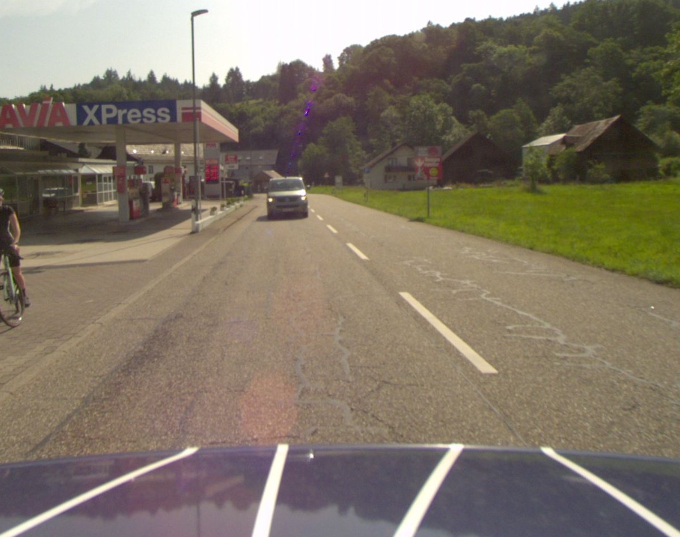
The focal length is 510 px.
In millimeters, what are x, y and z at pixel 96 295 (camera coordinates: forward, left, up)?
(8329, 4100, -439)

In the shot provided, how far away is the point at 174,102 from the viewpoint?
19.8 meters

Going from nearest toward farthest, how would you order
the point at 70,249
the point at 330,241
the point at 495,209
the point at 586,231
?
the point at 330,241 → the point at 70,249 → the point at 586,231 → the point at 495,209

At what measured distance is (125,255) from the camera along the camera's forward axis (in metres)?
13.1

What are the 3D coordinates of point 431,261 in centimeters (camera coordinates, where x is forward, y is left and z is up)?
(1049, -172, 18)

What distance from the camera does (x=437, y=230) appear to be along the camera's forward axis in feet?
55.9

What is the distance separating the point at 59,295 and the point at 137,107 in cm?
1380

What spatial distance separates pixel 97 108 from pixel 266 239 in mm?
10417

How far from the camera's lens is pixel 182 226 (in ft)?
72.6

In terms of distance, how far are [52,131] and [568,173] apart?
55498mm

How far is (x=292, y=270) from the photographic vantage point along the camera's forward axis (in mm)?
9524

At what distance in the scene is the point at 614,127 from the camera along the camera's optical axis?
56100mm

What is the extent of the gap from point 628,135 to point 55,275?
59808 mm

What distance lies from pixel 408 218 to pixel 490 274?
44.2 ft

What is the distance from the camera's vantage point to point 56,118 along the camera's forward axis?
19.3 meters

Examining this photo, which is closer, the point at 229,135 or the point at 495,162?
the point at 229,135

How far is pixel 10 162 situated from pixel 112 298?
23.2 metres

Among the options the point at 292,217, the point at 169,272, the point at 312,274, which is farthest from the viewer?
the point at 292,217

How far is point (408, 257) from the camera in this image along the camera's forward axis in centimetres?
1098

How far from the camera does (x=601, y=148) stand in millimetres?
56561

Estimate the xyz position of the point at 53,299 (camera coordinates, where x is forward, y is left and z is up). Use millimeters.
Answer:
(8074, 4696, -515)

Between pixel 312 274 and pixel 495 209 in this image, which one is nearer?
pixel 312 274

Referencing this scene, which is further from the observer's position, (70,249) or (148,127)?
(148,127)
